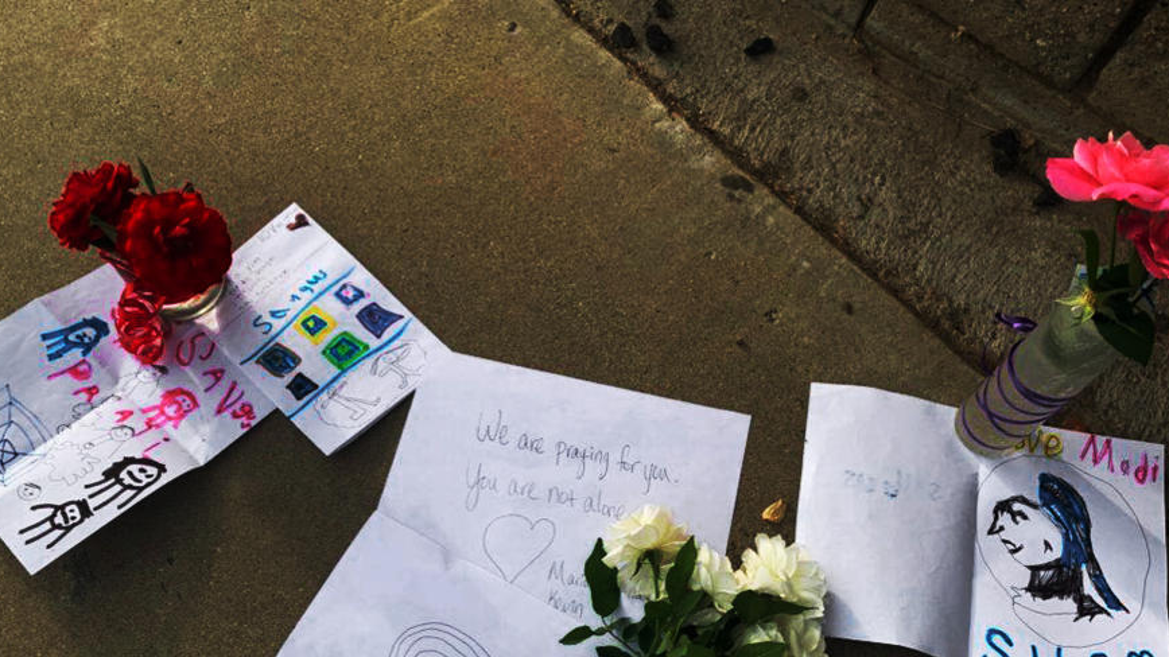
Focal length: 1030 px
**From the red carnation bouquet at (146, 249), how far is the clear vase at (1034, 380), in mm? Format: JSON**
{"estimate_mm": 582}

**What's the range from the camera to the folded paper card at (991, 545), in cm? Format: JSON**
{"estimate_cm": 72.4}

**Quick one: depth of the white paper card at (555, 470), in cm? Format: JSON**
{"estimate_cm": 75.3}

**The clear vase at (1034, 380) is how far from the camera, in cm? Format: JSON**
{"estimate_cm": 66.0}

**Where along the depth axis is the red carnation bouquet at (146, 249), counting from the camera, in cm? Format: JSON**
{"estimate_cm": 67.3}

